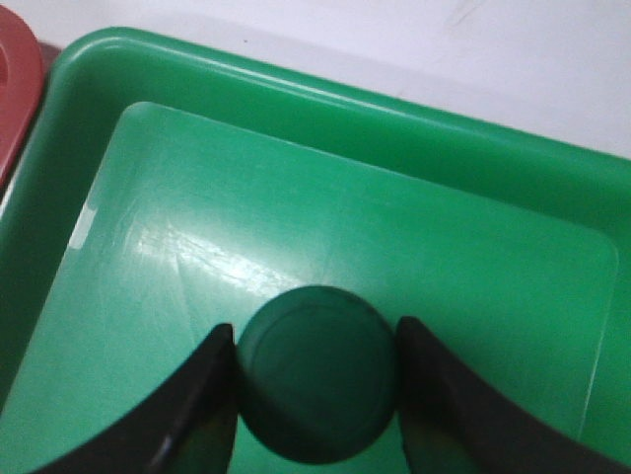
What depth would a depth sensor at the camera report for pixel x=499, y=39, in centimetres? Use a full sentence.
The estimated depth of pixel x=499, y=39 from the camera is 20.8 cm.

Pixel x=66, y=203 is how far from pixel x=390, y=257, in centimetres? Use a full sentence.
Going straight from pixel x=390, y=257 to pixel x=66, y=203 covers 13.2 cm.

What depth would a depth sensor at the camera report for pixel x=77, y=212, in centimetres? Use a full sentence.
Along the camera's viewing axis, pixel x=77, y=212 is 20.2 cm out.

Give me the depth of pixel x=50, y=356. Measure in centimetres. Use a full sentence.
The z-distance from the camera to pixel x=50, y=356 is 19.3 cm.

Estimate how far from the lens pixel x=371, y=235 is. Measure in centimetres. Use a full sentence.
Relative to the camera, pixel x=371, y=235 sits at a depth of 19.7 cm.

